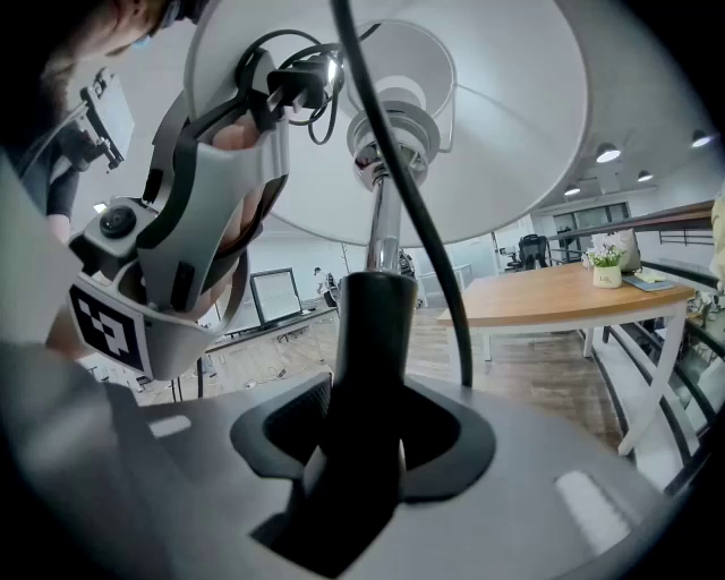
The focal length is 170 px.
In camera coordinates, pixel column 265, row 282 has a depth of 131cm.
